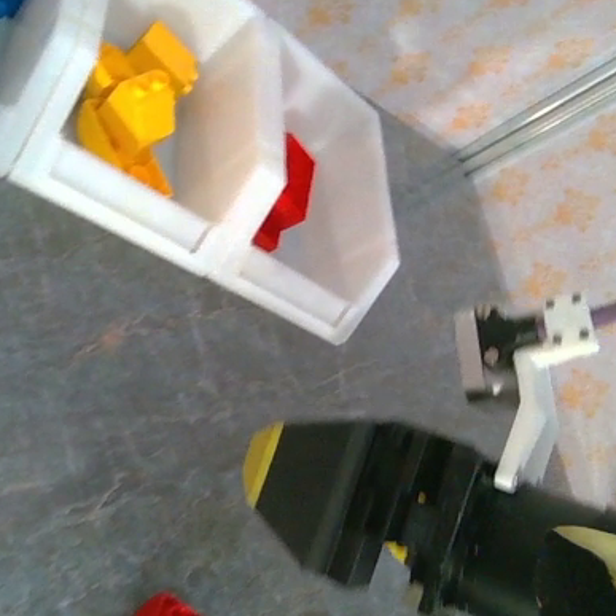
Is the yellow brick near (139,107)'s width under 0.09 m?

yes

